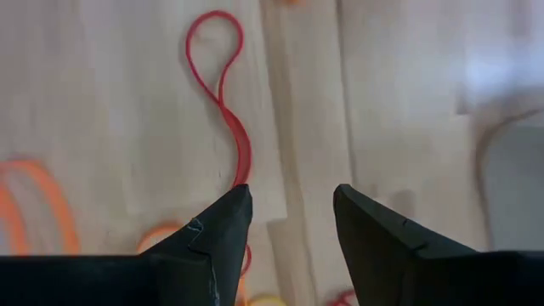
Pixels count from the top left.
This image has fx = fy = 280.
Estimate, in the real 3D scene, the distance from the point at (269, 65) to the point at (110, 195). approx. 11.1 cm
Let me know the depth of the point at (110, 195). approx. 14.8 cm
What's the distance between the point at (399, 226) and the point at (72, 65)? approx. 16.0 cm
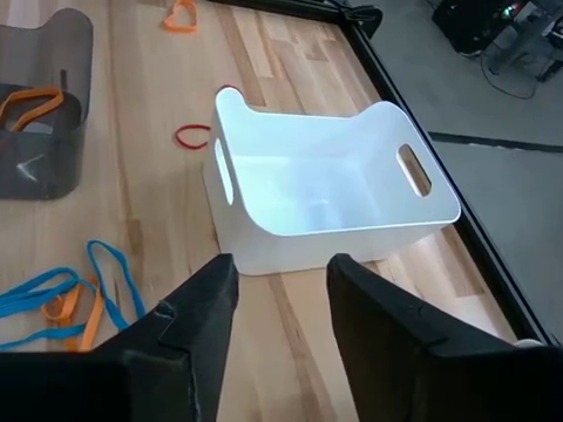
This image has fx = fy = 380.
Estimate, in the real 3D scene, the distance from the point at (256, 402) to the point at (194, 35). approx. 41.1 cm
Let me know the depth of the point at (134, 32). approx. 42.5 cm
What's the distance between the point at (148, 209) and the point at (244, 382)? approx. 15.4 cm
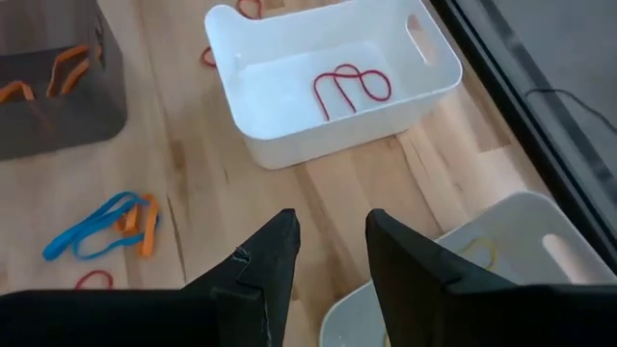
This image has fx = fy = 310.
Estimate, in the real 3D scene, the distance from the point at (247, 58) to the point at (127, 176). approx. 16.6 cm
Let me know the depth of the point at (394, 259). approx. 8.1 cm
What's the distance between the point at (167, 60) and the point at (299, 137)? approx. 20.1 cm
